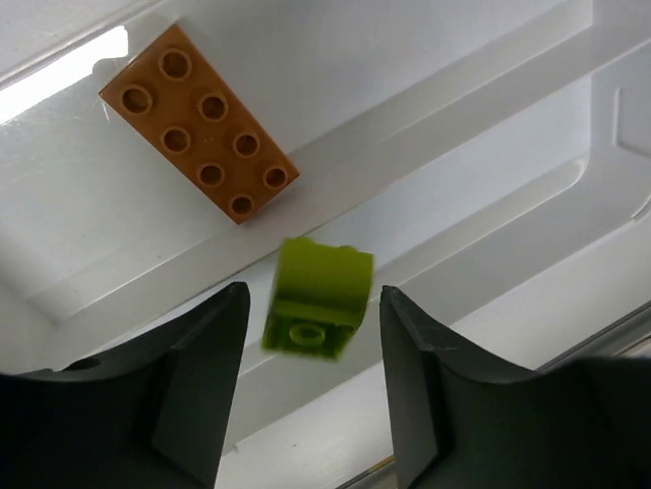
Compute the depth of the lime green brick seen at x=317, y=297 in camera coordinates. Measure in millimeters.

136 mm

Compute the depth of the orange-brown brick seen at x=200, y=123 in camera coordinates. Measure in millimeters.

130 mm

Compute the depth of pixel x=84, y=59 in camera coordinates. Measure in millimeters.

119 mm

Compute the depth of pixel x=338, y=466 in camera coordinates. Measure in millimeters.

297 mm

Compute the depth of pixel x=485, y=218 in camera coordinates. Measure in millimeters.

209 mm

Compute the depth of pixel x=327, y=254 in camera coordinates. Measure in millimeters.

138 mm

Can you tell how far pixel x=199, y=274 is from the camera (millimeters)?

153 mm

Find the distance between pixel x=263, y=366 and the camera. Measure in millimeters.

209 mm

